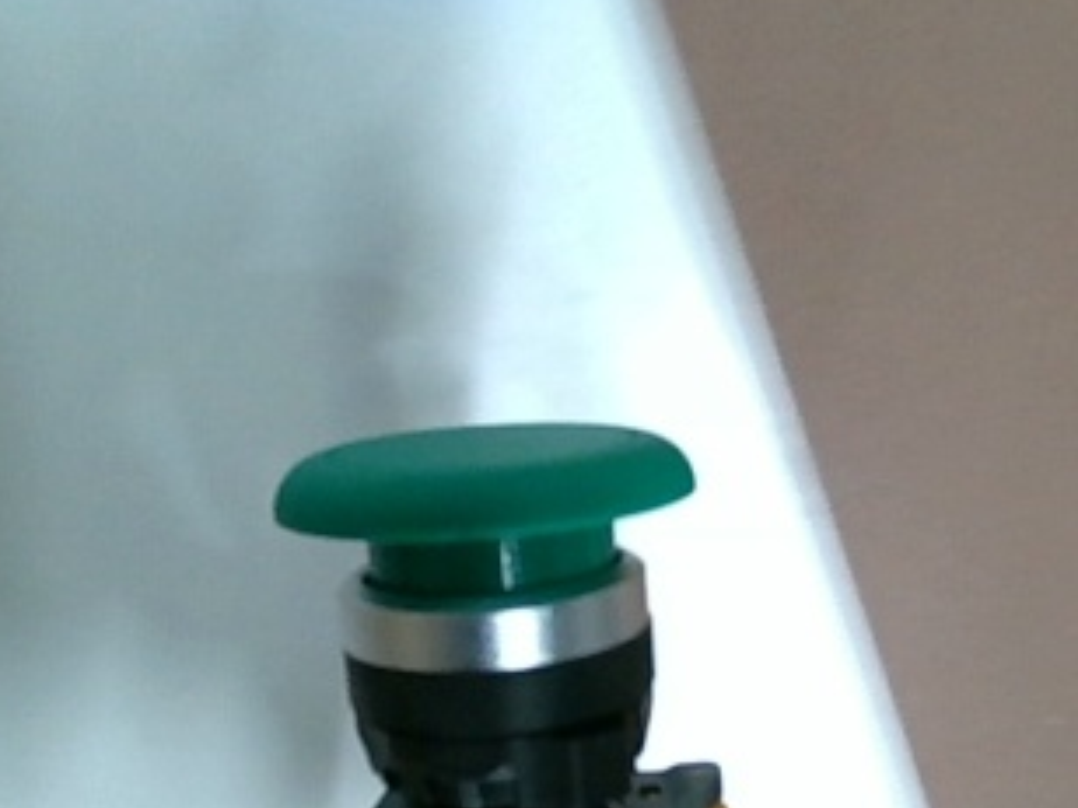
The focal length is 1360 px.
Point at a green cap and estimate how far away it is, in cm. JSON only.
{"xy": [470, 512], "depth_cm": 12.4}
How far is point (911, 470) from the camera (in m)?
0.296
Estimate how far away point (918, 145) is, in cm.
28.5
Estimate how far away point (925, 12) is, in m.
0.281
